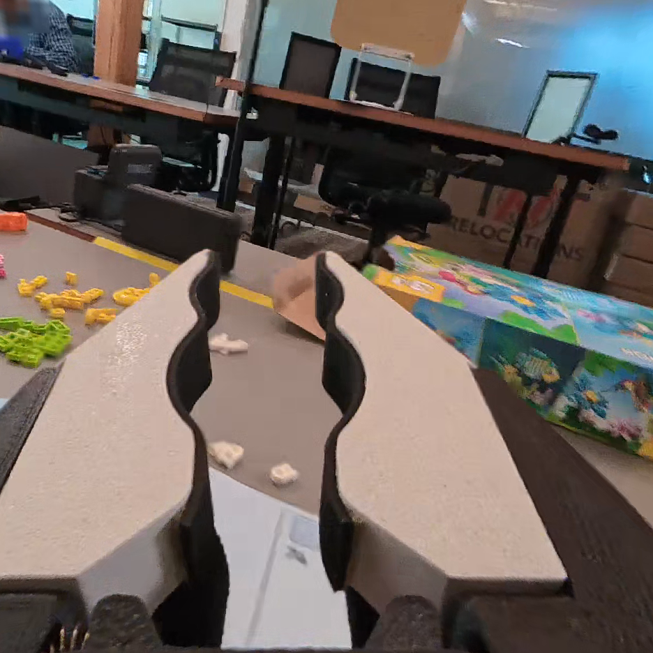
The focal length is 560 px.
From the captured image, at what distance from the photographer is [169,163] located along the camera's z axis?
2436mm

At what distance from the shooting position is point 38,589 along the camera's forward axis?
61mm

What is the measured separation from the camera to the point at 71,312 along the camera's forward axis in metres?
0.386

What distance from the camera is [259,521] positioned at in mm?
244

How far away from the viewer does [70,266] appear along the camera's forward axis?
46.5cm

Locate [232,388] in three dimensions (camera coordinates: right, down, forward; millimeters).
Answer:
(-62, 38, 344)

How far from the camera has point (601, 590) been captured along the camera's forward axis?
0.067 m

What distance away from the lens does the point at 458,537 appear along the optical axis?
71mm

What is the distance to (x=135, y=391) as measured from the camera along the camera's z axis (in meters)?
0.088

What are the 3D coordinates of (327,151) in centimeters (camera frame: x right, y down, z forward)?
(-2.5, -78.8, 250.0)

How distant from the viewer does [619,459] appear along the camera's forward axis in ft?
1.277
